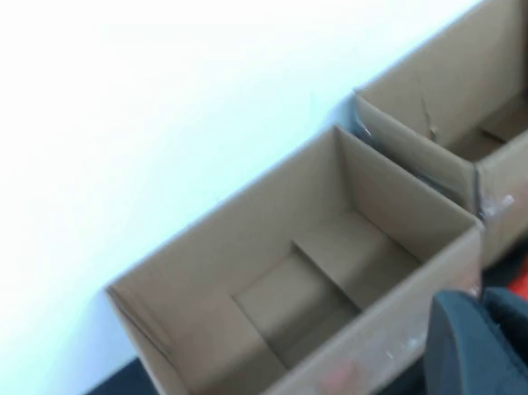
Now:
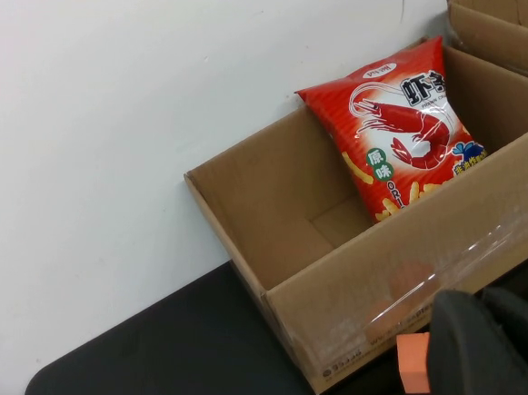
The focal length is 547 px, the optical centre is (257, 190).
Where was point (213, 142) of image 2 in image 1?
[132, 247]
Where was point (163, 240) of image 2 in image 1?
[86, 341]
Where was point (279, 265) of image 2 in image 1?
[206, 354]
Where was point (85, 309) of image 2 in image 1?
out of view
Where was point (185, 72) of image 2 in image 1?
[98, 192]
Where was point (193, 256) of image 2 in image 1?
[118, 348]
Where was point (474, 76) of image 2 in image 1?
[382, 174]
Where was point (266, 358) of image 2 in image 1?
out of view
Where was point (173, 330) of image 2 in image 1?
out of view
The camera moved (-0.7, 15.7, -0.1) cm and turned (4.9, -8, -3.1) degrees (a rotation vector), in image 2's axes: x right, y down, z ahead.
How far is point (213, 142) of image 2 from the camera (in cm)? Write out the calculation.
Match in image 1: (132, 247)
Lens distortion: small
With the camera's turn undone = (132, 247) rotated by (-4.9, 8, 3.1) degrees = (205, 288)
Parallax in y = 288 - 142 = 146 px
Pixels from centre = 288 - 190 = 98 px
Depth = (focal length * move down - pixels from centre * move ahead) / parallax = (547 * 15.7 - 98 * (-0.1)) / 146 = (8587.9 - (-9.8)) / 146 = 8597.7 / 146 = 58.9 cm
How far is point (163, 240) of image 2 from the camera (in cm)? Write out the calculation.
Match in image 1: (86, 341)
Lens distortion: small
With the camera's turn undone = (86, 341) rotated by (-4.9, 8, 3.1) degrees = (154, 379)
Parallax in y = 379 - 240 = 139 px
Pixels from centre = 379 - 190 = 189 px
Depth = (focal length * move down - pixels from centre * move ahead) / parallax = (547 * 15.7 - 189 * (-0.1)) / 139 = (8587.9 - (-18.9)) / 139 = 8606.8 / 139 = 61.9 cm
